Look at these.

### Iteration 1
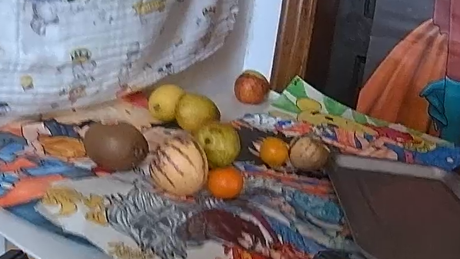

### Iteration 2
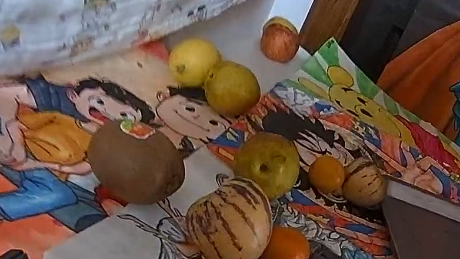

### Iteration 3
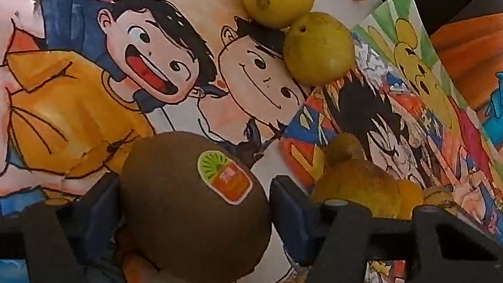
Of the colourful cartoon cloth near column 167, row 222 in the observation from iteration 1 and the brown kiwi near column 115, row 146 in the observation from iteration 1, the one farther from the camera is the brown kiwi.
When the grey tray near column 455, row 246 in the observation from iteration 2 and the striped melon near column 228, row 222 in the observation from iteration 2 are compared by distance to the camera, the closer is the striped melon.
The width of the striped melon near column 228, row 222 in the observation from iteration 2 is 0.052 metres.
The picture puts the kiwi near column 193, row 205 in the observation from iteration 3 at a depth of 0.127 metres.
